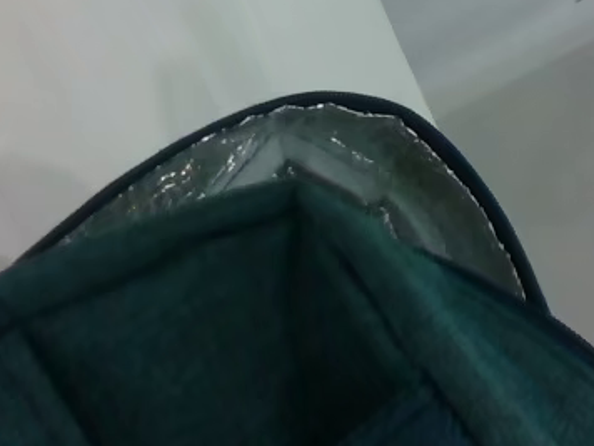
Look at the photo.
From the viewpoint of this shot, is pixel 90,106 under 0.23 m away?
No
Depth reading at pixel 543,104?
About 1.627 m
Depth estimate for pixel 312,77, please.
About 0.715 m
Find the distance between pixel 566,9 and the camera.
About 1.313 m
does the camera sit more than 1.3 m from pixel 531,116
Yes
Can you tell how far pixel 115,67 is from the camera?
About 0.502 m
